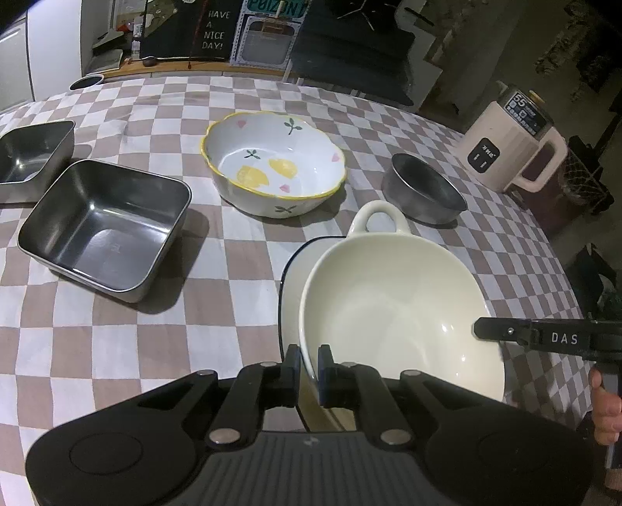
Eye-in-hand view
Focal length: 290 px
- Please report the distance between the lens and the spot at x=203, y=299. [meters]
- The distance between the lens and the spot at x=203, y=299 is 0.213 m.
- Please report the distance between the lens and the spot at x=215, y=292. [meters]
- The distance between the lens and the spot at x=215, y=292 is 0.220 m.
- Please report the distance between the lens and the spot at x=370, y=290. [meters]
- The distance between the lens and the spot at x=370, y=290 is 0.224 m.
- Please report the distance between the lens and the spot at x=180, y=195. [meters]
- The distance between the lens and the spot at x=180, y=195 is 0.207 m.
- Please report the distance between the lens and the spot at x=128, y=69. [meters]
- The distance between the lens and the spot at x=128, y=69 is 1.154 m.
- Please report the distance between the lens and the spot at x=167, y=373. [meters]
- The distance between the lens and the spot at x=167, y=373 is 0.178 m.
